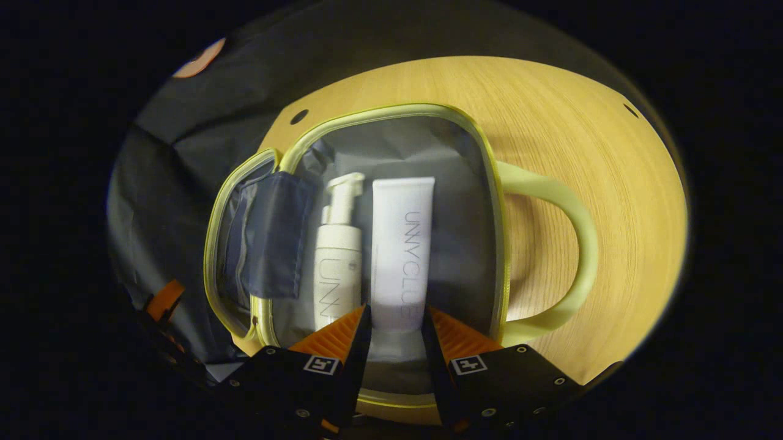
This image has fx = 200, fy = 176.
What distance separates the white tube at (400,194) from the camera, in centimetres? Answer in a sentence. The white tube at (400,194) appears at a camera distance of 13.4 centimetres.
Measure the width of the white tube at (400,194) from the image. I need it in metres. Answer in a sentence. A gripper closing on the white tube at (400,194) needs an opening of about 0.039 metres.
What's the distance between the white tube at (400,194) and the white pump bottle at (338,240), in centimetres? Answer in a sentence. A straight line from the white tube at (400,194) to the white pump bottle at (338,240) would be 7.2 centimetres long.
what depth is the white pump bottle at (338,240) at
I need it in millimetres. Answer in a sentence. The distance between the lens and the white pump bottle at (338,240) is 164 millimetres.
